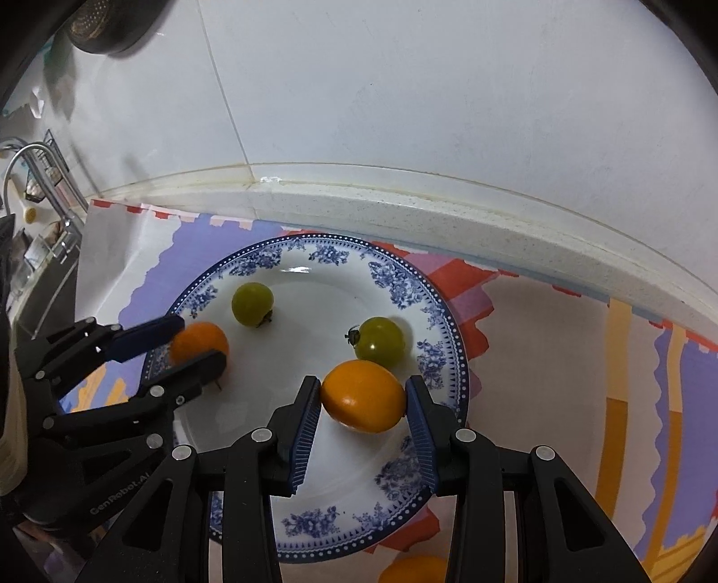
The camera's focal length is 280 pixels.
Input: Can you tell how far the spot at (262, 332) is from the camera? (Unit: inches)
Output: Depth: 7 in.
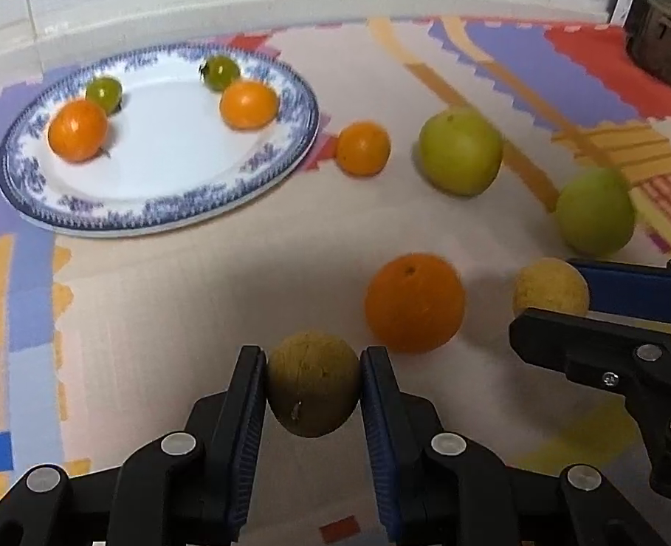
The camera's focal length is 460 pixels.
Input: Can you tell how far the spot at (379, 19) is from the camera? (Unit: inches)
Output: Depth: 16 in.
